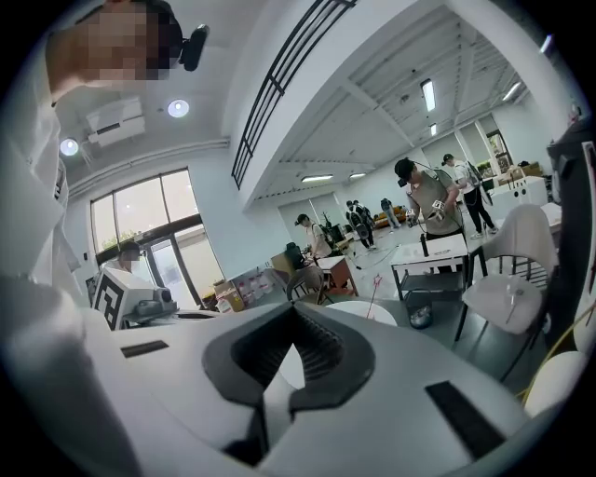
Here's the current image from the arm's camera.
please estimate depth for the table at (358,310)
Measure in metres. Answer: 0.61 m.
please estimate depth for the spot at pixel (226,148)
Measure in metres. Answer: 4.15 m.
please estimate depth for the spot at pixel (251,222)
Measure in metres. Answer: 4.26 m.
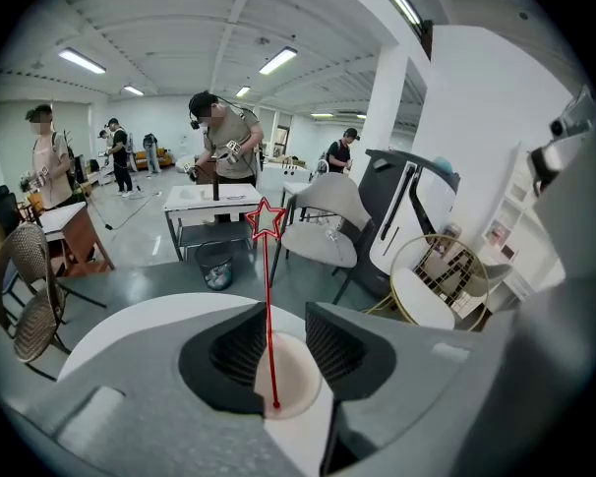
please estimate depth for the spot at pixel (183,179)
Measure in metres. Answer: 3.07 m.
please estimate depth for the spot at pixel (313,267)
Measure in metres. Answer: 1.29 m.
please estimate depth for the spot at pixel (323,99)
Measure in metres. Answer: 3.51 m.
